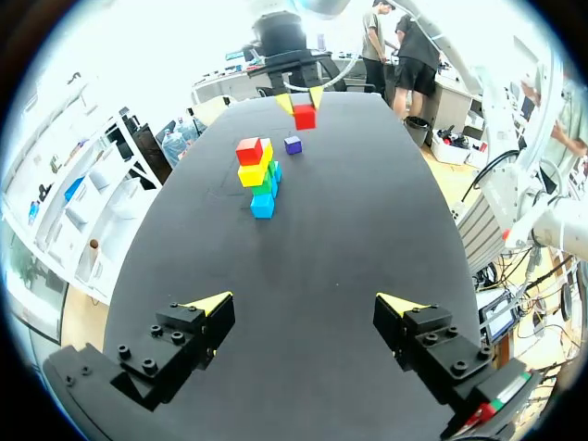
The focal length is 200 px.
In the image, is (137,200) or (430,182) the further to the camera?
(137,200)

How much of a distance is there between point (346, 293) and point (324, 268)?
0.155ft

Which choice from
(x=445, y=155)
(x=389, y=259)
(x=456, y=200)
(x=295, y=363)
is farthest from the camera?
(x=445, y=155)

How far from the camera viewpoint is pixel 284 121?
1.819 feet

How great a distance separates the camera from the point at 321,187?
357 mm

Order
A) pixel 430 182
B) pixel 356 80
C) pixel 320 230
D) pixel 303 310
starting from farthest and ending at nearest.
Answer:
pixel 356 80 > pixel 430 182 > pixel 320 230 > pixel 303 310

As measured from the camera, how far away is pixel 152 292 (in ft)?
0.89

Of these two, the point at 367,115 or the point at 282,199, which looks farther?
the point at 367,115

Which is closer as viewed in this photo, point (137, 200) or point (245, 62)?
point (137, 200)

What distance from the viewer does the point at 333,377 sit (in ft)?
0.57

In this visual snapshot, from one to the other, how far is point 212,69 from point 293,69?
317.3 centimetres

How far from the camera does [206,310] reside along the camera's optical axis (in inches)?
2.96

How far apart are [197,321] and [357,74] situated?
2.99 meters

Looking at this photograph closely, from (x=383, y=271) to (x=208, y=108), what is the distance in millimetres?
1839

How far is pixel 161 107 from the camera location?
5.809 ft

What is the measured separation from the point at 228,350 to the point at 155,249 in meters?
0.26

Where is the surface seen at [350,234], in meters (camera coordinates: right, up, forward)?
(0.086, -0.022, 0.289)

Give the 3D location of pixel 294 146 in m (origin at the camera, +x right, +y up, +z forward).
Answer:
(0.001, 0.166, 0.419)

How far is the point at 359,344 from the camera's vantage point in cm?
19.3

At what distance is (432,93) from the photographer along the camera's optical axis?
1.28 meters

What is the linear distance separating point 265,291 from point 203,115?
72.41 inches

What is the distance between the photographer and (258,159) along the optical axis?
271mm

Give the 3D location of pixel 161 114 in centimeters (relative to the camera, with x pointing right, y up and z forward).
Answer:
(-171.0, 135.9, 179.5)
